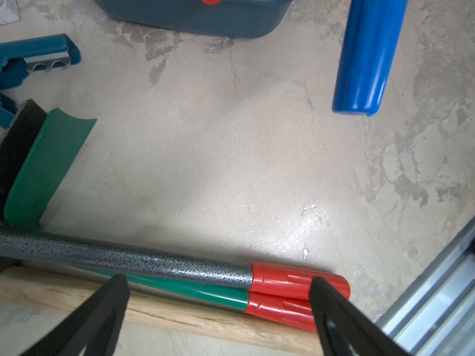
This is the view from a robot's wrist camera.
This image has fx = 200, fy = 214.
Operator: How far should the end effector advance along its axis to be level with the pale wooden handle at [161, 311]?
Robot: 54 millimeters
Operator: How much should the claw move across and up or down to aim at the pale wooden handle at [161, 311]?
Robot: left: 59 millimeters / down: 112 millimeters
